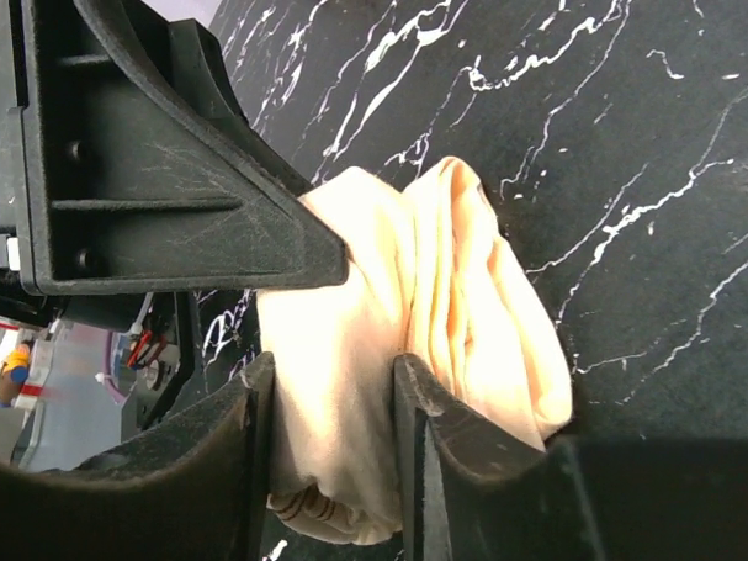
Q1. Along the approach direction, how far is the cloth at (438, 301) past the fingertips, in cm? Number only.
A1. 0.8

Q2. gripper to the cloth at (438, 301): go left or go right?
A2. right

